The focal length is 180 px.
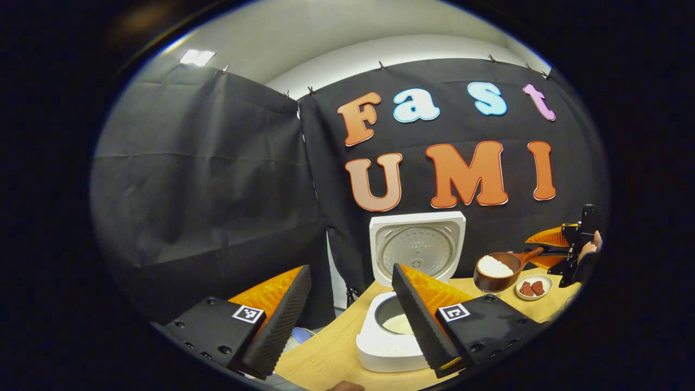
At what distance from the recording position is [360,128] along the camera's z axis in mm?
921

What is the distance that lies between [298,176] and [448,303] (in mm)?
1034

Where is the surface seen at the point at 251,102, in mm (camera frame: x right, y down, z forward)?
(-542, -620, 741)

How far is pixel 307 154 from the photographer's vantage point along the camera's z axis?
1135 mm

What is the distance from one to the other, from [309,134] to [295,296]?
120.1cm

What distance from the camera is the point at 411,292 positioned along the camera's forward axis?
0.093 meters

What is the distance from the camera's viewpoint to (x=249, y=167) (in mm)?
709

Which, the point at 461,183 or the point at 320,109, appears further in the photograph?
the point at 320,109

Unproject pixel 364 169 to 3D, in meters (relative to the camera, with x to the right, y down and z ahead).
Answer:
(0.100, -0.176, 0.939)

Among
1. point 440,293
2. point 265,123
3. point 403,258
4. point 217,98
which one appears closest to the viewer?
point 440,293

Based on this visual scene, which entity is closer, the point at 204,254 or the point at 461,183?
the point at 204,254

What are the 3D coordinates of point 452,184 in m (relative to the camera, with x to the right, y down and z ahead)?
(0.461, -0.067, 0.654)

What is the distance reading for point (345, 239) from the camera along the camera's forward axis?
112.5 cm

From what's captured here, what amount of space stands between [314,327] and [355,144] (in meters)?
1.536

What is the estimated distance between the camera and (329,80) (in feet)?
3.594

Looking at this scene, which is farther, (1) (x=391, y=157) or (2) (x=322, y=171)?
(2) (x=322, y=171)

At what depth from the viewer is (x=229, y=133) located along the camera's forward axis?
620 millimetres

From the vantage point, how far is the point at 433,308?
70 mm

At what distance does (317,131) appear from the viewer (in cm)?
111.7

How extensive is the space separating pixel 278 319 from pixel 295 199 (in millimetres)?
928

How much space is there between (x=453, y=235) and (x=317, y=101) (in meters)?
1.289

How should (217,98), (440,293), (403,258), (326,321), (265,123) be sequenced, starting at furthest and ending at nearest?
(326,321) → (265,123) → (217,98) → (403,258) → (440,293)

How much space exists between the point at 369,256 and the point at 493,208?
829 millimetres
